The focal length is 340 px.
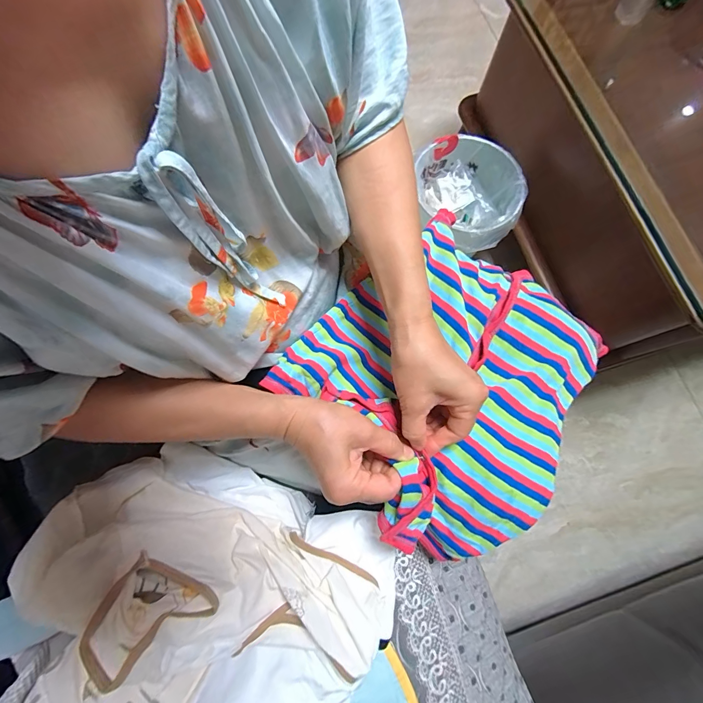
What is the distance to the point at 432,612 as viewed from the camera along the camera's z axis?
38.8 centimetres

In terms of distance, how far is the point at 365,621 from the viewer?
337mm

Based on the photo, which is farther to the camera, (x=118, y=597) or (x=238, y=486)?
(x=238, y=486)

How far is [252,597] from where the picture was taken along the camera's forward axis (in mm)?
331

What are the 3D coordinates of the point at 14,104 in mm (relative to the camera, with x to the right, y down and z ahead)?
(-129, -95, 131)

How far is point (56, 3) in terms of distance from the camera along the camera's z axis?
0.126 m

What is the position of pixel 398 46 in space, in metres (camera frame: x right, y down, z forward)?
(0.037, -0.243, 0.271)

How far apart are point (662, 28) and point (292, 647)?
4.208ft

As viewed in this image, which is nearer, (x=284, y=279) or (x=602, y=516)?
(x=284, y=279)

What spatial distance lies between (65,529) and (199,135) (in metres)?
0.355

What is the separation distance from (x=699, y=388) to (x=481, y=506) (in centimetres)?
91.4

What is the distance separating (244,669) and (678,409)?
41.96 inches

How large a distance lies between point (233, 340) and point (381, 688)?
38.6 centimetres

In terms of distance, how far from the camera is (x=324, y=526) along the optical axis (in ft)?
1.258

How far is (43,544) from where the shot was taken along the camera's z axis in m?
0.301

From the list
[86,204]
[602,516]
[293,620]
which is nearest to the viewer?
[86,204]

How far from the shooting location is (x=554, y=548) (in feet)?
2.542

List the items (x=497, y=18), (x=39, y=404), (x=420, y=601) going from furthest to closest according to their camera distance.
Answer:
(x=497, y=18) → (x=420, y=601) → (x=39, y=404)

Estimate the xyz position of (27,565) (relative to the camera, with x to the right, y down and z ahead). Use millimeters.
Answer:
(-276, 183, 291)

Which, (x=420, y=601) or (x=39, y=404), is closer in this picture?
(x=39, y=404)

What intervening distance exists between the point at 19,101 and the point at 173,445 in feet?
1.126

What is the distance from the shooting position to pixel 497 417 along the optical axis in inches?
14.57

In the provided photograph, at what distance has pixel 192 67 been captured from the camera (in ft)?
0.557
